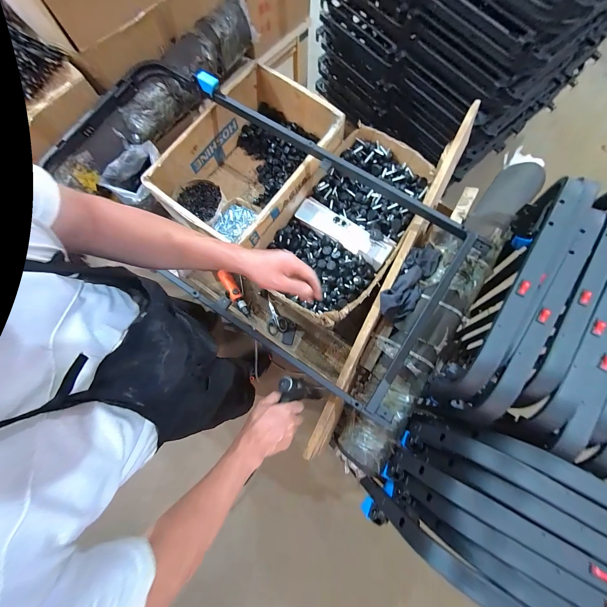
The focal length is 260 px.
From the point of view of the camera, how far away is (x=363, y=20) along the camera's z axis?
3.918 ft

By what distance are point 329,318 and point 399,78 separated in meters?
1.253

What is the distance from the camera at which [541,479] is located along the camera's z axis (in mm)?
361

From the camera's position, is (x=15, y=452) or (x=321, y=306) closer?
(x=15, y=452)

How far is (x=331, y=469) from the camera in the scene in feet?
4.374

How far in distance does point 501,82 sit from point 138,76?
1190mm

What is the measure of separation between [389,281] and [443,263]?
5.87 inches

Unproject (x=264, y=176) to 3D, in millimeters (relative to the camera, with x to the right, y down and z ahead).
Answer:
(-136, -440, 889)

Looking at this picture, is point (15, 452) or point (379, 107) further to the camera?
point (379, 107)

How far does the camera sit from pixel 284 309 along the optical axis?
2.829 feet

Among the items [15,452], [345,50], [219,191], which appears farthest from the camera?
[345,50]

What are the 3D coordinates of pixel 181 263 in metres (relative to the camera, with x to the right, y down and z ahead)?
(-0.215, -0.070, 0.451)

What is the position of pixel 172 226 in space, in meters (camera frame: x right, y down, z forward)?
(-0.221, -0.131, 0.433)

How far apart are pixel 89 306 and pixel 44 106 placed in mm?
740

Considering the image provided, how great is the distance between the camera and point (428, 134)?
48.59 inches

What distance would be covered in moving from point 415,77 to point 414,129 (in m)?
0.204

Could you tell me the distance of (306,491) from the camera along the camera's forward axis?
1.283 metres

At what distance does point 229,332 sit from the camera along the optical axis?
1.459 metres

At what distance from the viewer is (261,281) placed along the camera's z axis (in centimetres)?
45.4

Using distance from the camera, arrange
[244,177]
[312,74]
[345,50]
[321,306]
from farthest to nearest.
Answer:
1. [312,74]
2. [345,50]
3. [244,177]
4. [321,306]

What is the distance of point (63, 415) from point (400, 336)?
0.586 metres

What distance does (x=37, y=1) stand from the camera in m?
0.589

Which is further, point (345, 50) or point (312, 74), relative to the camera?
point (312, 74)
